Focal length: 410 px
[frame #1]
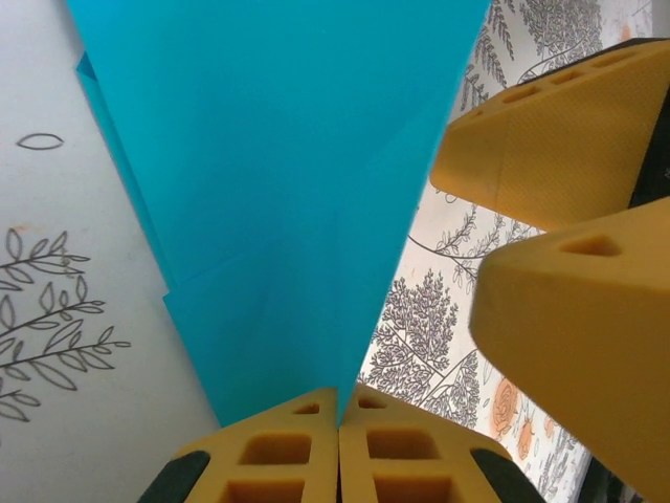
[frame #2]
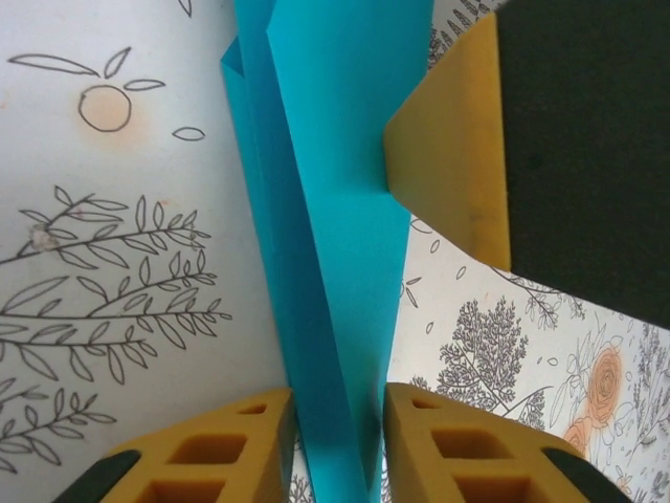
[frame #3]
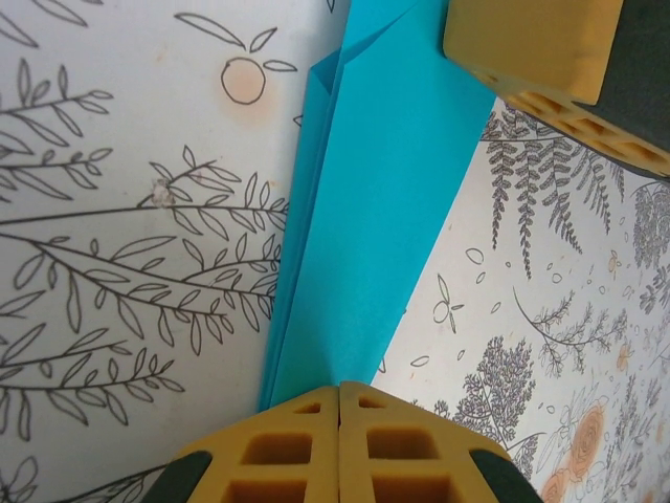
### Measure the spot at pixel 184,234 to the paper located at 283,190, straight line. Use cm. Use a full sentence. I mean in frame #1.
A straight line from the spot at pixel 184,234 to the paper located at 283,190 would be 2.1 cm long.

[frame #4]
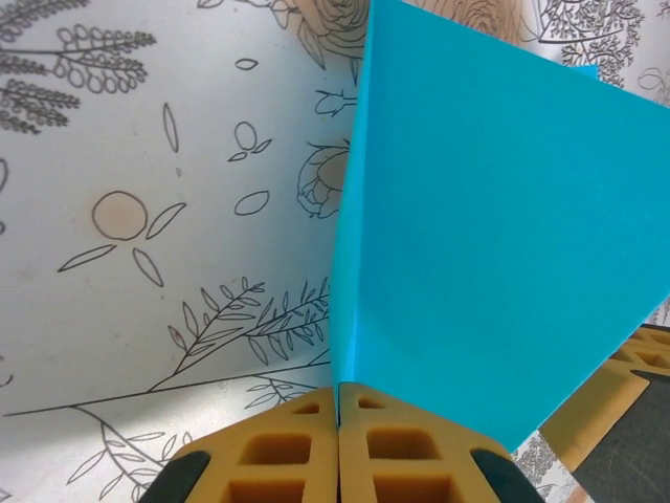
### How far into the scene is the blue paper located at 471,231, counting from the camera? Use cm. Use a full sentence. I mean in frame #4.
The blue paper located at 471,231 sits 9.7 cm from the camera.

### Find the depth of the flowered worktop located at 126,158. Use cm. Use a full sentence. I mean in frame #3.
The camera sees the flowered worktop located at 126,158 at a depth of 6.3 cm.

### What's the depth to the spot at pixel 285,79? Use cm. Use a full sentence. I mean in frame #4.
Looking through the camera, the spot at pixel 285,79 is about 8.5 cm away.

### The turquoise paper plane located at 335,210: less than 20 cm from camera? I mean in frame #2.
yes

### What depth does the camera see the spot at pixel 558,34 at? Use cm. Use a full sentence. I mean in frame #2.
From the lens, the spot at pixel 558,34 is about 5.0 cm away.

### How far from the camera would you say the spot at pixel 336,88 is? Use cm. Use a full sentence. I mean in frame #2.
Measured from the camera, the spot at pixel 336,88 is 8.1 cm away.

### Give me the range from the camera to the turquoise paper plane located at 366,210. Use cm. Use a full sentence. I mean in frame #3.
Seen from the camera, the turquoise paper plane located at 366,210 lies at a depth of 9.1 cm.

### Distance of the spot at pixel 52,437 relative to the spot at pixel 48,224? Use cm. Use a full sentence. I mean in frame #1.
The distance from the spot at pixel 48,224 to the spot at pixel 52,437 is 3.6 cm.

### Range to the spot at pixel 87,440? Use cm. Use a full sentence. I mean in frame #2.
The spot at pixel 87,440 appears at a camera distance of 7.2 cm.

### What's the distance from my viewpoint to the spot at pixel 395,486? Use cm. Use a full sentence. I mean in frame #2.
The depth of the spot at pixel 395,486 is 7.9 cm.

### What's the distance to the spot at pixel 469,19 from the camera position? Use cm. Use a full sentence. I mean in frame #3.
The z-distance from the camera to the spot at pixel 469,19 is 9.2 cm.

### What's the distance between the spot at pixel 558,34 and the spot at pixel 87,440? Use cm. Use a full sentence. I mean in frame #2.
Measured point to point, the spot at pixel 558,34 and the spot at pixel 87,440 are 9.5 cm apart.

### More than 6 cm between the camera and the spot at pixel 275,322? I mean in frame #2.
yes

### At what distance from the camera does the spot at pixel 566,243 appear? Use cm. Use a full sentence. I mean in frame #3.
From where the picture was taken, the spot at pixel 566,243 is about 16.2 cm away.

